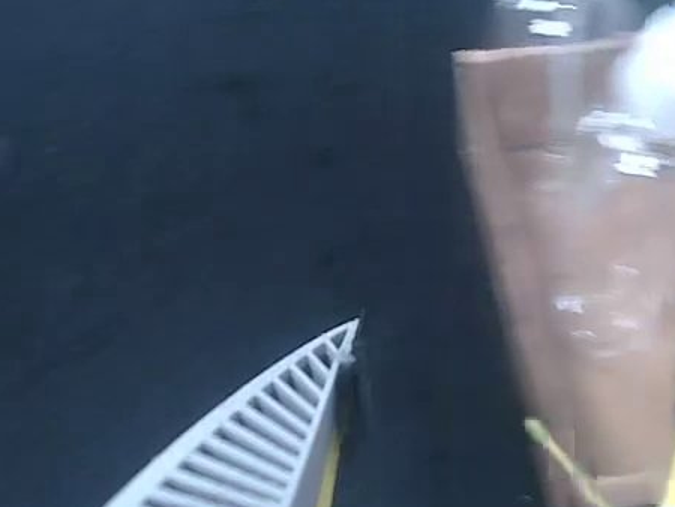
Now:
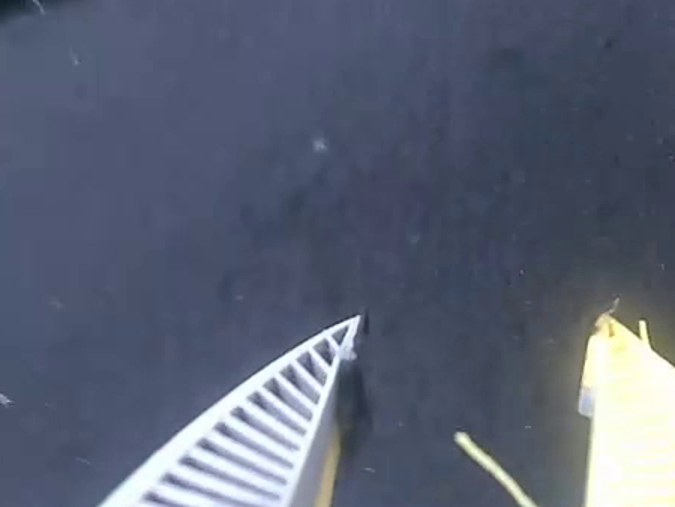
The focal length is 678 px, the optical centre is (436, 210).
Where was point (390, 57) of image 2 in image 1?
[108, 61]
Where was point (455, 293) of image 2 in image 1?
[149, 342]
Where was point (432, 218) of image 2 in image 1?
[134, 252]
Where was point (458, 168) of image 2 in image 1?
[172, 198]
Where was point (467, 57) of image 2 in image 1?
[199, 77]
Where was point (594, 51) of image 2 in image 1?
[335, 95]
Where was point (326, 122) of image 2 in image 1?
[13, 124]
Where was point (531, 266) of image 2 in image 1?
[242, 315]
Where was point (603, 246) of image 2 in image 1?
[322, 299]
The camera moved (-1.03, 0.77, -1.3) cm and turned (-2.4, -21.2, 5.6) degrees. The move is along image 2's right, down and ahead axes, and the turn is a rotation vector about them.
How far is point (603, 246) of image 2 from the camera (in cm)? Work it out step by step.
Same point in image 1: (322, 299)
Lens distortion: small
Corrected for the turn = (322, 299) rotated by (2.4, 21.2, -5.6) degrees = (583, 269)
Shift in y = 269 - 246 = 23 px
Pixels from centre = 269 - 210 = 59 px
Depth = (focal length * move down - pixels from centre * move ahead) / shift = (678 * 0.77 - 59 * (-1.3)) / 23 = (522.06 - (-76.7)) / 23 = 598.76 / 23 = 26.0 cm
